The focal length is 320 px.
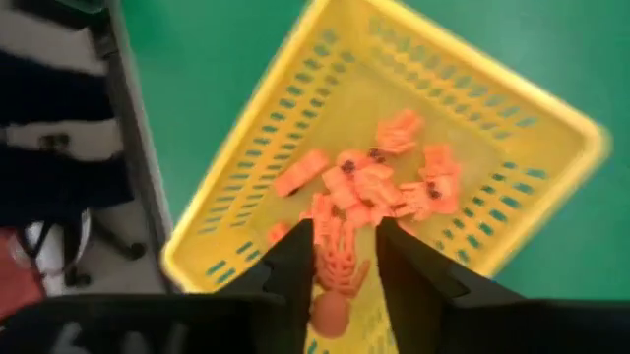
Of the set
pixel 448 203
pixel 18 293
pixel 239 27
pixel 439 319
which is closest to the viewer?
pixel 439 319

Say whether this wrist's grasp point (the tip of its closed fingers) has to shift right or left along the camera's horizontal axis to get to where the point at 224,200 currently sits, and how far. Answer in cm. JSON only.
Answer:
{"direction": "left", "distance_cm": 5.7}

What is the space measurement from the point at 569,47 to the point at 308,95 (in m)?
0.124

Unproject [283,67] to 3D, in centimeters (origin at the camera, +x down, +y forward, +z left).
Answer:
(-4.6, 13.3, 1.4)

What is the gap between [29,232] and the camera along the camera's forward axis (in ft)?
3.828

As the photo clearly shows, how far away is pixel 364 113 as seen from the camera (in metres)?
0.169

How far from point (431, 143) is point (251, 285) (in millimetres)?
126

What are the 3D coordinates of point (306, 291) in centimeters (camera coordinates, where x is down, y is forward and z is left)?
(2.7, 7.7, 0.3)

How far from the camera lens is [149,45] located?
21.7 centimetres

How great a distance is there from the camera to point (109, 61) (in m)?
0.220

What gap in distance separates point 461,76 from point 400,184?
0.062 meters

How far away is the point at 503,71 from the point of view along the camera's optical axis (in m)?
0.104

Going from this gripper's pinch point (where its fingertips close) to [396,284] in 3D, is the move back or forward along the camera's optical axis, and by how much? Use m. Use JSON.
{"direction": "back", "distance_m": 0.025}

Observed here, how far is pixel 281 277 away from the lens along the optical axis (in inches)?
2.58

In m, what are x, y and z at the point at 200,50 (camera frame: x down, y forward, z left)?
(-0.082, 0.206, 0.076)

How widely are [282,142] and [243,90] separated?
0.055 m

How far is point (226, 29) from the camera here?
0.199 m

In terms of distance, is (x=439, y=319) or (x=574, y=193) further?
(x=574, y=193)

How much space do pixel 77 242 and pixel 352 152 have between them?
1.342 metres

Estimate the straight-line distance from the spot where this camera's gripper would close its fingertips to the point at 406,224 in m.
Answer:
0.063

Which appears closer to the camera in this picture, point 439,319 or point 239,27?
point 439,319

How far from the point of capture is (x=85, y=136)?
1188 mm

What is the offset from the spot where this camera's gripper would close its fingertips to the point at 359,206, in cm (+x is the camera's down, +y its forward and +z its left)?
(-0.4, 5.8, -1.1)

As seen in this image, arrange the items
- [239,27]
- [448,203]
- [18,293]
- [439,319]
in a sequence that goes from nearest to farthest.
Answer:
1. [439,319]
2. [448,203]
3. [239,27]
4. [18,293]

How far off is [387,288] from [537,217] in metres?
0.058

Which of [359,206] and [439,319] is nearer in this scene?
[439,319]

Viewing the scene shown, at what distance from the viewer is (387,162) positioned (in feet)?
0.544
